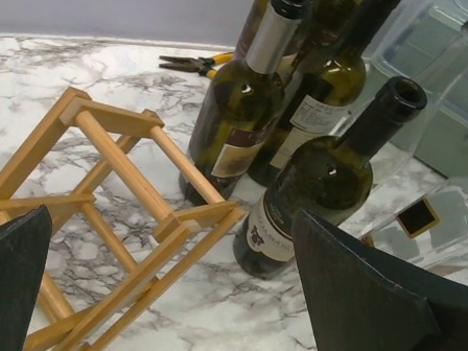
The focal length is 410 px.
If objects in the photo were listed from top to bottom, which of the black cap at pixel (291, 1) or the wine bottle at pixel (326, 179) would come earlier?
The black cap

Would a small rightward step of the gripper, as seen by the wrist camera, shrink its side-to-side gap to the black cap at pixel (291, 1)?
Yes

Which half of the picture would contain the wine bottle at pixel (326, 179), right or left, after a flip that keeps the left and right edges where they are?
Right

